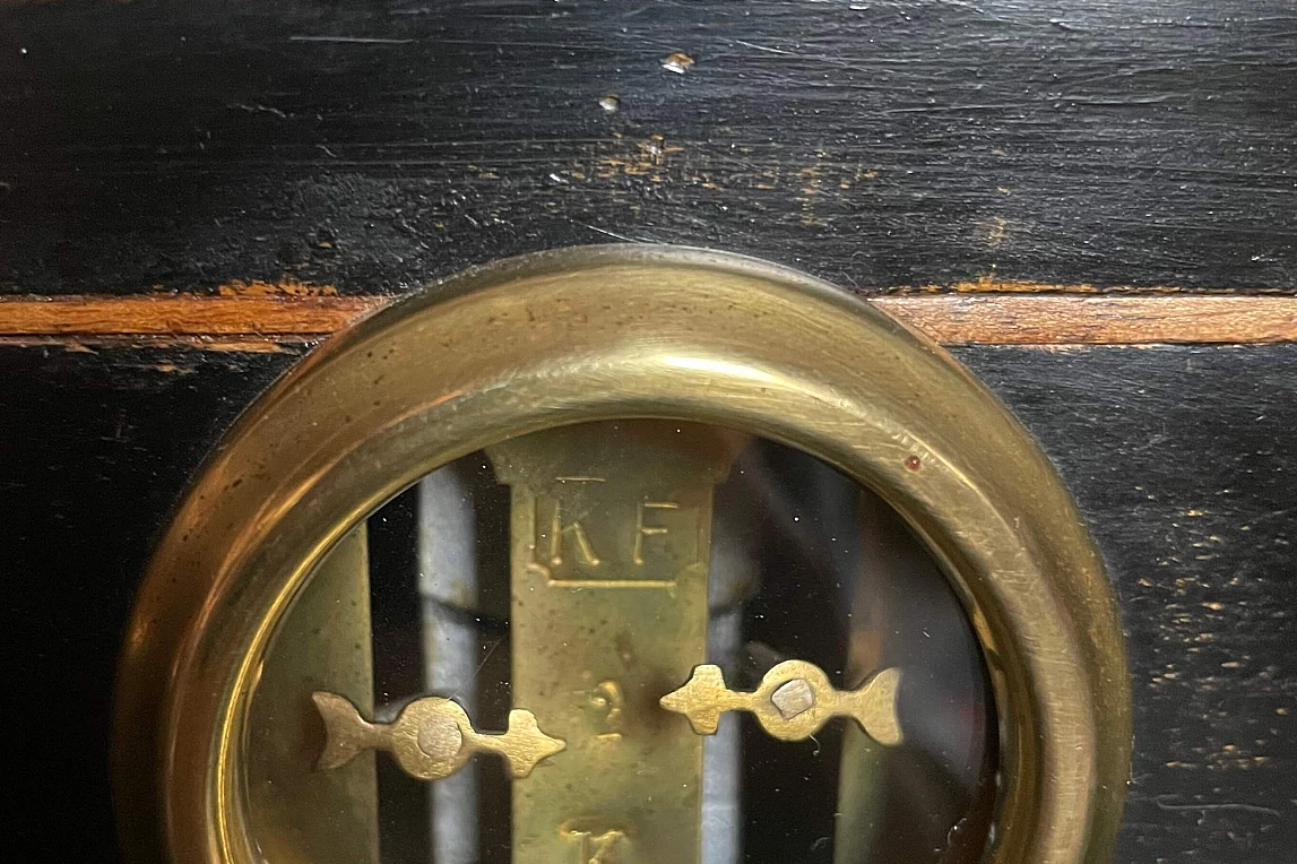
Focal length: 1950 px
Pixel <1183, 428> lies at roughly 145 millimeters from the camera.
From where the picture was taken, the brass bezel ring at <570, 379> is about 135 millimeters away.
The camera is separated from pixel <223, 595> by 139 millimeters.
The actual distance between the brass circular dial at <625, 729> and the brass bezel ring at <570, 379> is close to 33 millimeters.
Between pixel <858, 191> and pixel <1183, 428>, the distance is 30 millimeters.
